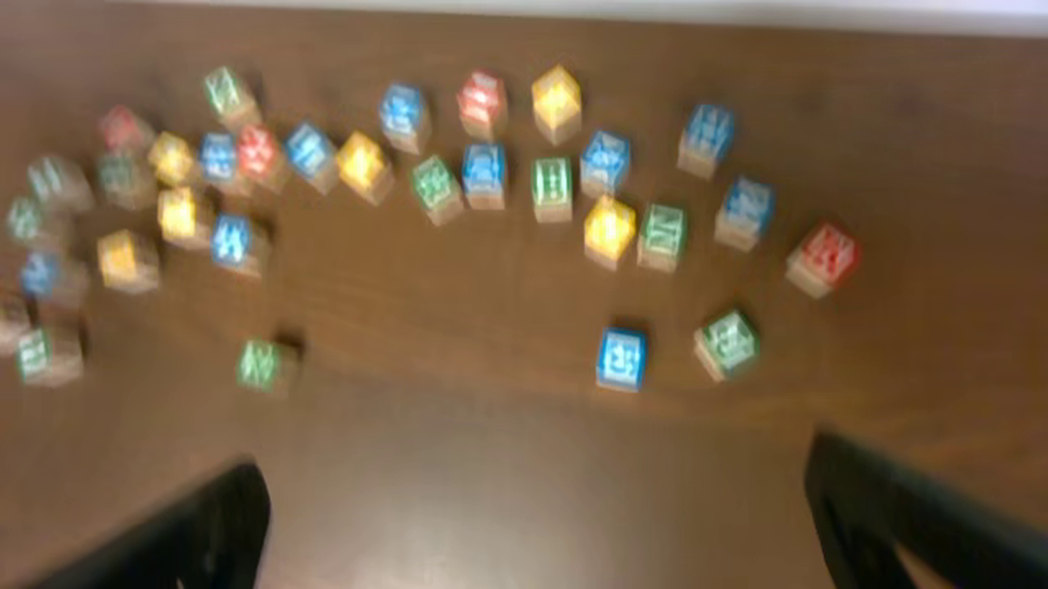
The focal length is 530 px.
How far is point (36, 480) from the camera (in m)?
0.449
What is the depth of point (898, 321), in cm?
38.2
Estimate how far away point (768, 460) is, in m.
0.372
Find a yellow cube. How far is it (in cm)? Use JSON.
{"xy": [613, 218], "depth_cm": 39.2}
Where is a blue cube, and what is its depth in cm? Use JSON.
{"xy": [624, 344], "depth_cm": 37.4}
